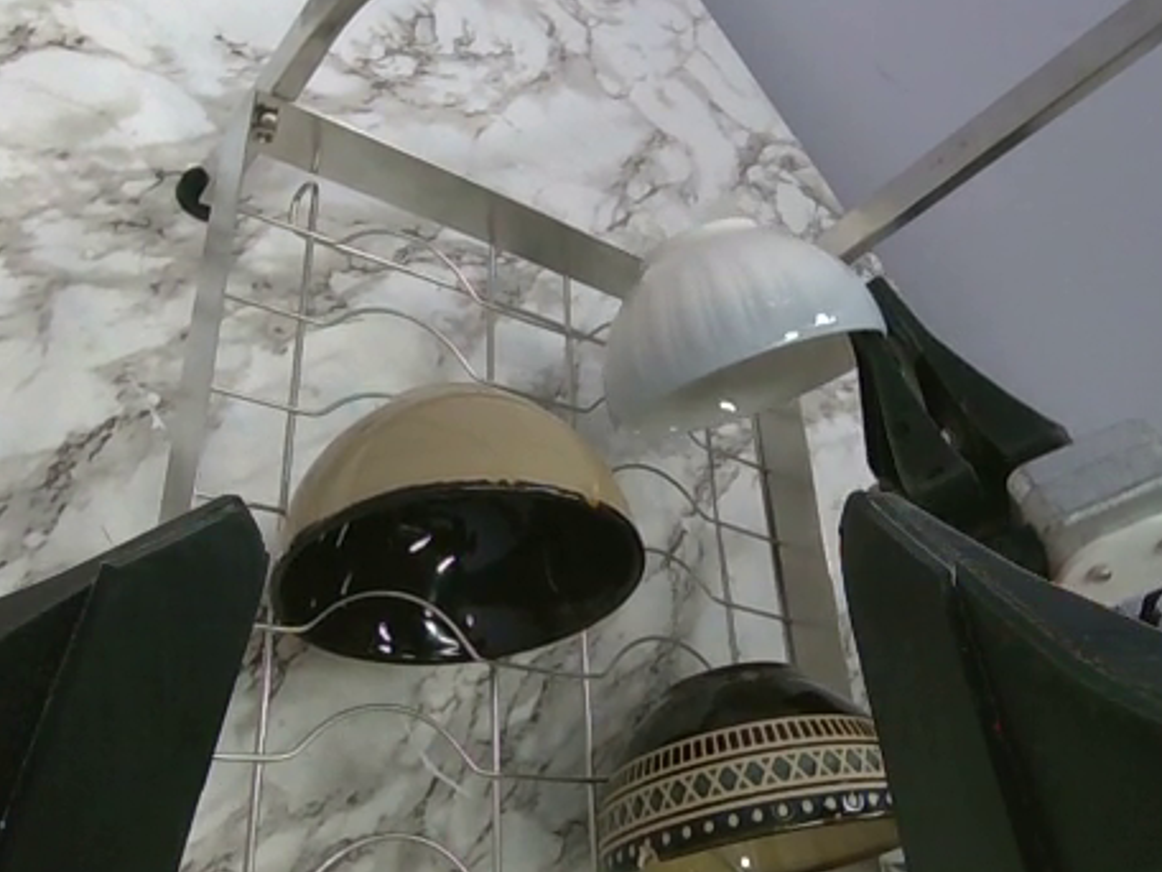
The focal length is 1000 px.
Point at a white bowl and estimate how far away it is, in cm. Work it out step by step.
Position in the image: (737, 314)
Edges: (606, 364), (857, 273)
Size in the image = sqrt((857 - 606)**2 + (364 - 273)**2) = 267 px
Real size ~ 10.4 cm
Distance from the camera = focal length * real size / size in the image = 1000 * 10.4 / 267 = 39.0 cm
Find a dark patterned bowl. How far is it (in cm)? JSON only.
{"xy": [750, 784], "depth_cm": 29.2}
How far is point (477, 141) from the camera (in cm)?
54.4
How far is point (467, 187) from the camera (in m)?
0.419
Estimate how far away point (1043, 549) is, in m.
0.277
